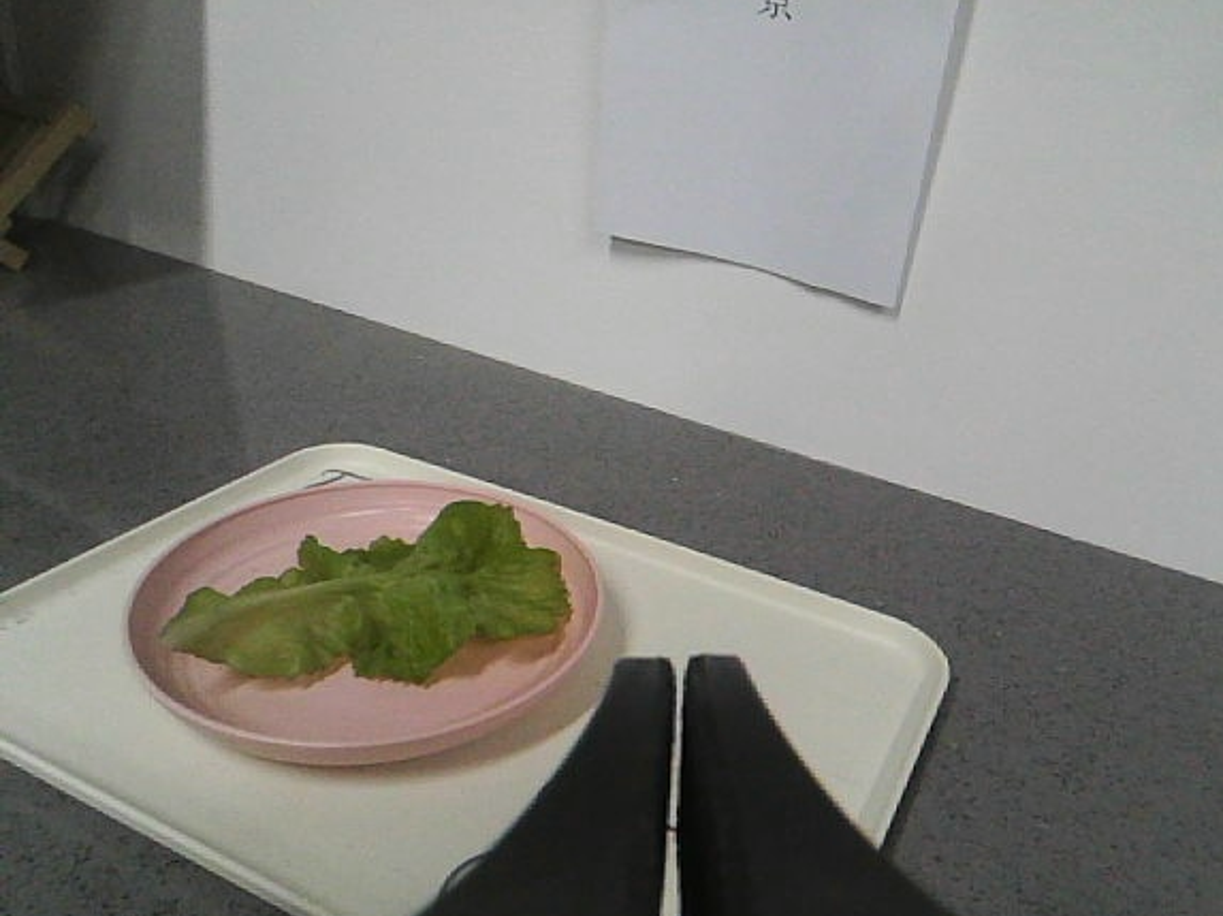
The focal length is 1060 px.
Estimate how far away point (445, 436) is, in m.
0.672
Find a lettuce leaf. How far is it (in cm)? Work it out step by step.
Pixel: (395, 605)
Endpoints: (187, 651), (559, 564)
Apparent span = sqrt((559 - 187)^2 + (651 - 564)^2) = 382 px
Physical span ≈ 16.5 cm
Distance from the camera = focal length * physical span / apparent span = 1060 * 16.5 / 382 = 45.8 cm
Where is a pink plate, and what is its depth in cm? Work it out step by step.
Pixel: (334, 718)
Endpoints: (129, 622), (596, 622)
Apparent span = 596 - 129 = 467 px
Physical span ≈ 18.9 cm
Distance from the camera = focal length * physical span / apparent span = 1060 * 18.9 / 467 = 42.9 cm
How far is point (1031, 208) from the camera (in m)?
0.583
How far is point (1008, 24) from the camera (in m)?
0.560
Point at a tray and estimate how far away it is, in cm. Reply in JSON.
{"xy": [348, 846], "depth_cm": 36.8}
